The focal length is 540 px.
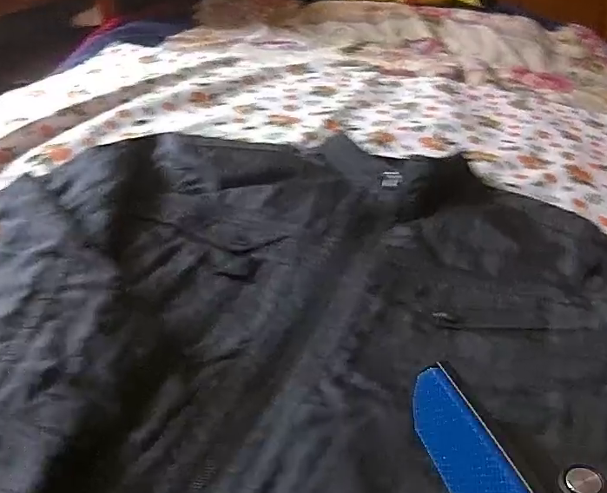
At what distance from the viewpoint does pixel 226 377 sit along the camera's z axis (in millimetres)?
313

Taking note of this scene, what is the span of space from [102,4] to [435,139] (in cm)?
94.8

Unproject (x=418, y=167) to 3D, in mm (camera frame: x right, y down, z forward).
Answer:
(113, -74, 507)

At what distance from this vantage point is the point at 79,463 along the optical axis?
231mm

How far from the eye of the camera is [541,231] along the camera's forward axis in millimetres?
469

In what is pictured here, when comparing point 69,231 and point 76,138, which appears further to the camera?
point 76,138

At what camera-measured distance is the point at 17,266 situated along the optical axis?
32.0 centimetres

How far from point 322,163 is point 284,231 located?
0.133 meters

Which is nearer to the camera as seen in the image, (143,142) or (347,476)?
(347,476)

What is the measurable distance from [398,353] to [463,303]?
0.267 feet

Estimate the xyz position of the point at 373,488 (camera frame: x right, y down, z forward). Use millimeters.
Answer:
(39, 119, 245)

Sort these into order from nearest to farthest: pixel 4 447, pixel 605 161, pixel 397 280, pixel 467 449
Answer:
1. pixel 467 449
2. pixel 4 447
3. pixel 397 280
4. pixel 605 161

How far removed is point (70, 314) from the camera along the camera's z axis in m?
0.294

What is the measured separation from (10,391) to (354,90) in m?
0.764

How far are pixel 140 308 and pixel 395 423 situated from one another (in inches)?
7.01

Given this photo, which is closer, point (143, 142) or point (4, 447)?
point (4, 447)

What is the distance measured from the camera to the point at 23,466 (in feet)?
0.679

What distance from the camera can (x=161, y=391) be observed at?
11.45 inches

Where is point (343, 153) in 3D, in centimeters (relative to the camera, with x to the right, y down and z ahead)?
(4.5, -10.2, 58.1)

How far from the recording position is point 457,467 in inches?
3.84

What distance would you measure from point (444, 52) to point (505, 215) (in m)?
0.855

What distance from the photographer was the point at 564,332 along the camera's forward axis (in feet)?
1.152

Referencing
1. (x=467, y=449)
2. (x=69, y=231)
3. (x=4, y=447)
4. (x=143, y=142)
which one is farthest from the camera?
(x=143, y=142)
